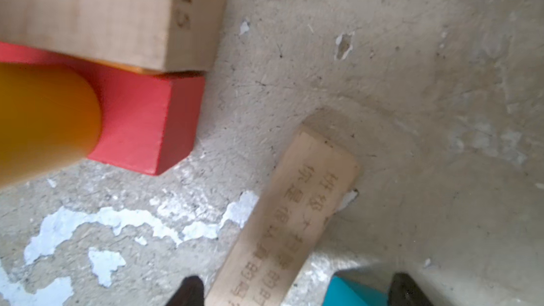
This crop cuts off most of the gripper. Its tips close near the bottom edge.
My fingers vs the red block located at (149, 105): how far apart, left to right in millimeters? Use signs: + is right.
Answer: -42
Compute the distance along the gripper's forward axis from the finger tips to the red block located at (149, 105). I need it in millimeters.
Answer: 28
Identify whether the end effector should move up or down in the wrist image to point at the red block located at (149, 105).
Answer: up
